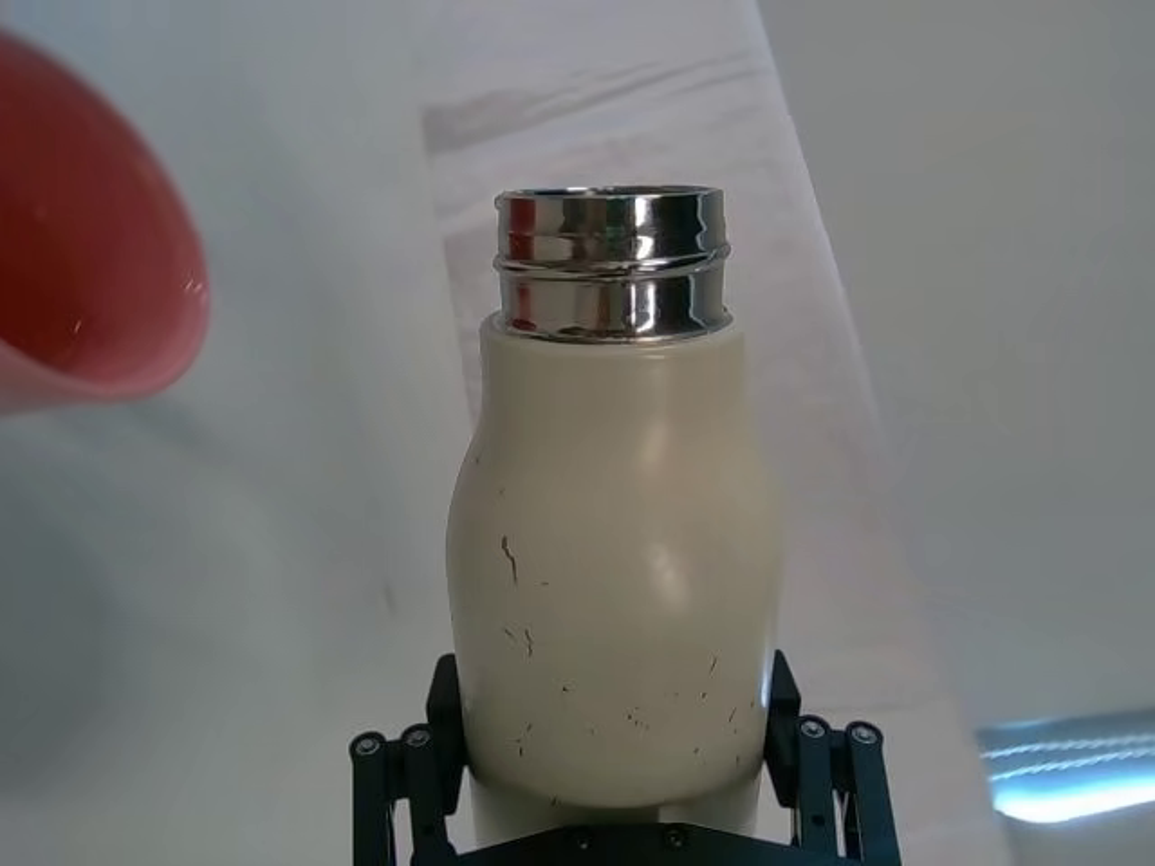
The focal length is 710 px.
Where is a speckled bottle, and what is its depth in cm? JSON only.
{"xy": [616, 549], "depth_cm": 12.0}
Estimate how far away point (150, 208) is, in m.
0.15
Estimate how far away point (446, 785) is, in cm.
14.7
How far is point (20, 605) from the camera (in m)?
0.18
